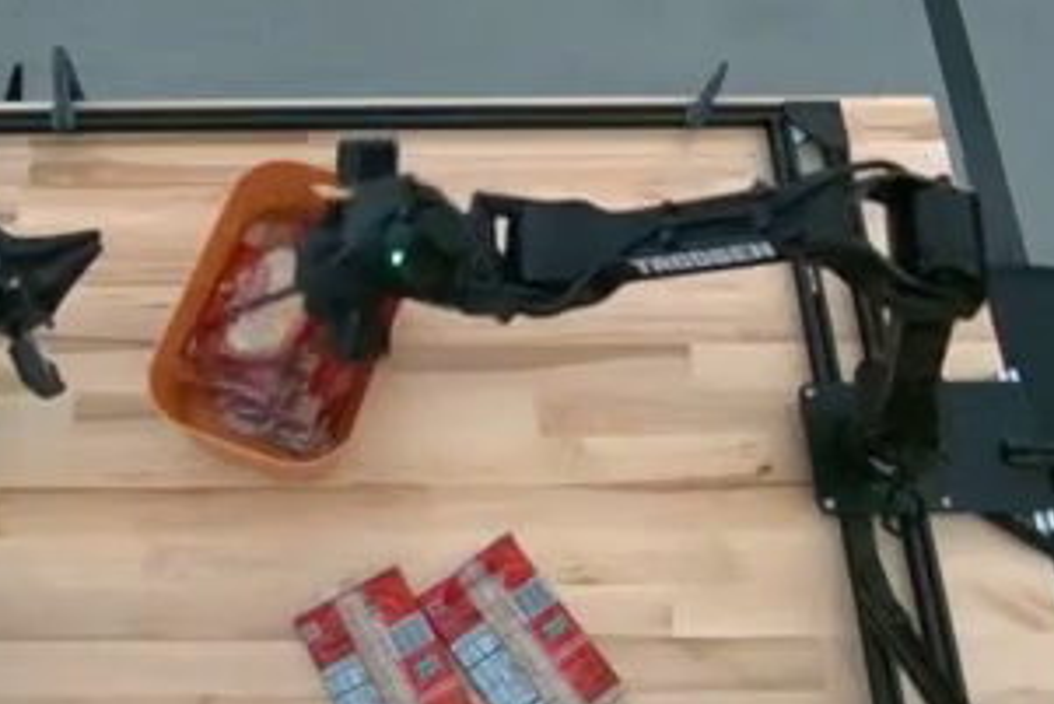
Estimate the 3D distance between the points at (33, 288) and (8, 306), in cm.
2.2
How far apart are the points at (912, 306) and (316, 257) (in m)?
0.40
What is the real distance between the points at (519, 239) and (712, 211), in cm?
13.1
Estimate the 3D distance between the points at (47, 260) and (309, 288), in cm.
21.7
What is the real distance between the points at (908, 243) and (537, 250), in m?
0.23
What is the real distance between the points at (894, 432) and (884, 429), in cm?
1.2
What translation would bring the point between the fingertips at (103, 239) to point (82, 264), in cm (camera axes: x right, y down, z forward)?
-1.4, 1.9, -1.1
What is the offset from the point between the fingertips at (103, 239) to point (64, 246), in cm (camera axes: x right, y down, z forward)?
-2.8, 0.6, -0.7
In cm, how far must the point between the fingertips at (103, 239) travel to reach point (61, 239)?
3.2
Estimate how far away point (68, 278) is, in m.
0.87
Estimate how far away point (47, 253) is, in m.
0.87
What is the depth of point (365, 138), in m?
0.86
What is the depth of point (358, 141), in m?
0.86
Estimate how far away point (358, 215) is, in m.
0.78
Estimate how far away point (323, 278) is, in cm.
83.1
